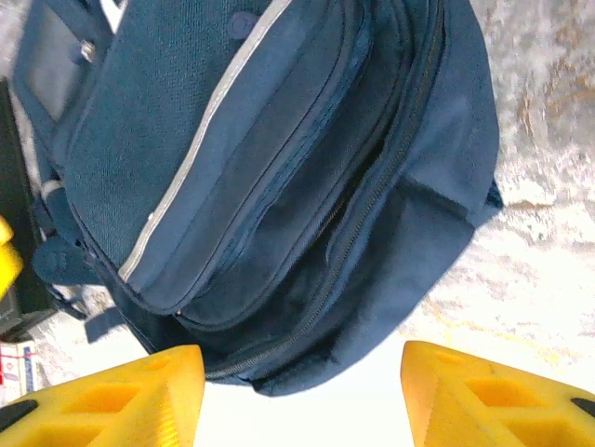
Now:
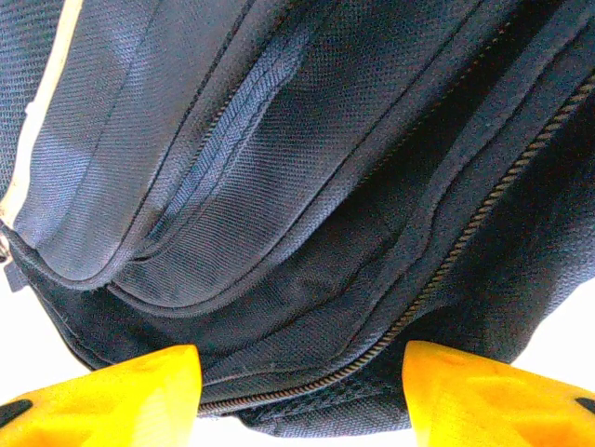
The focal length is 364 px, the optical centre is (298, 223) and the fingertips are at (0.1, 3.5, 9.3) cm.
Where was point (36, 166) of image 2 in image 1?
[149, 246]
